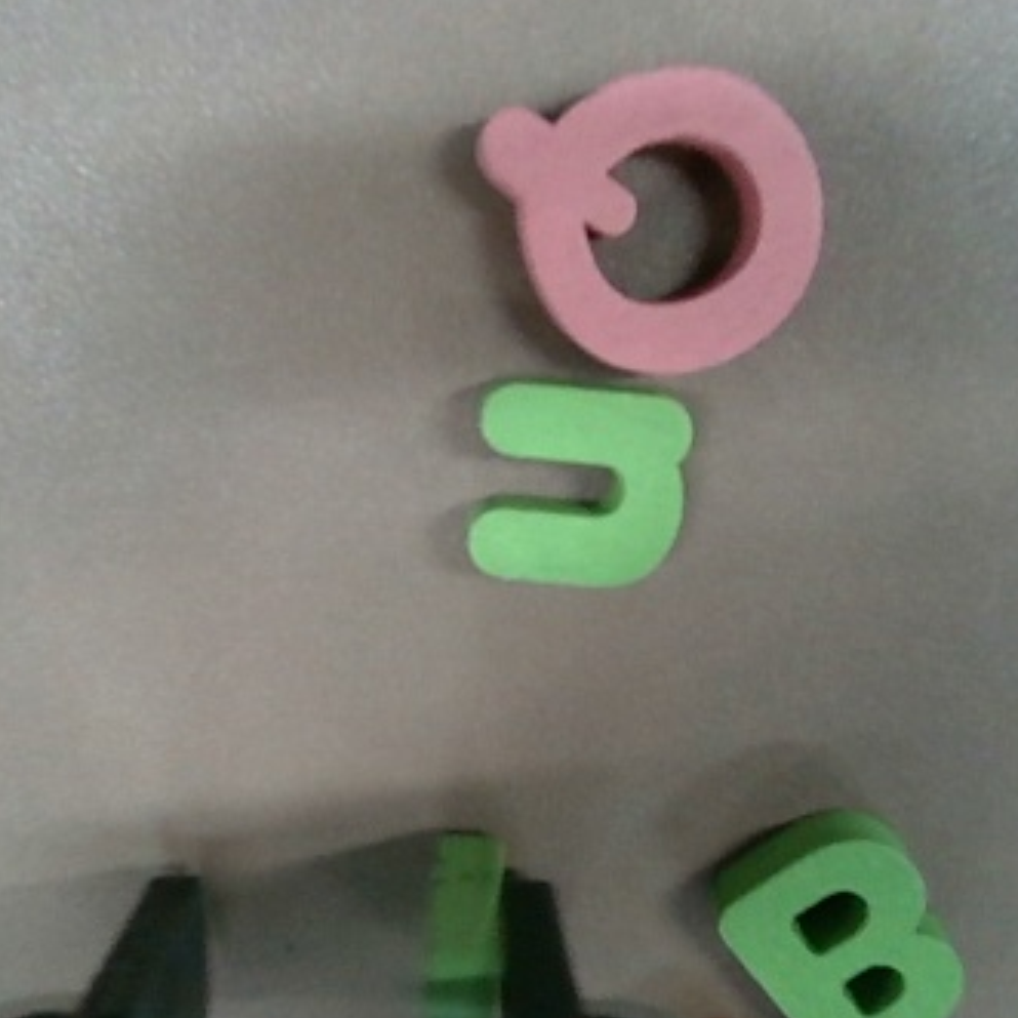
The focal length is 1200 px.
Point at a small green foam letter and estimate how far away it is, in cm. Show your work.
Position in the image: (825, 918)
Endpoints: (762, 986), (923, 889)
Size in the image = sqrt((923 - 762)**2 + (986 - 889)**2) = 188 px
Physical size ~ 2.4 cm
Distance from the camera = focal length * physical size / size in the image = 1200 * 2.4 / 188 = 15.3 cm
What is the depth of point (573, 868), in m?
0.159
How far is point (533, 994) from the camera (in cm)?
13.0
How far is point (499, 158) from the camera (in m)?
0.129
